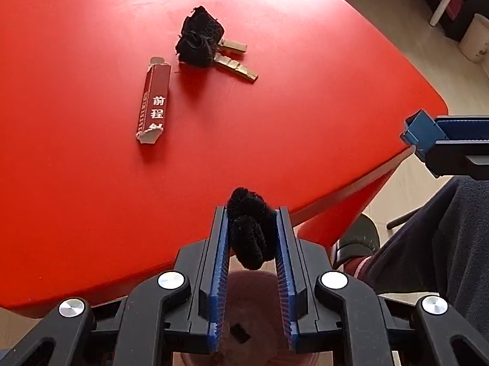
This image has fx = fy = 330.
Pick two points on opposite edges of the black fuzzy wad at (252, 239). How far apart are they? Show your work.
Actual size ≈ 3.0 cm
Endpoints: (249, 190), (255, 270)
Size in pixels = sqrt((255 - 249)^2 + (270 - 190)^2) = 80 px
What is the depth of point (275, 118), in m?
0.292
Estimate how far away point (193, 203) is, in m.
0.228
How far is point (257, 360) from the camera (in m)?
0.521
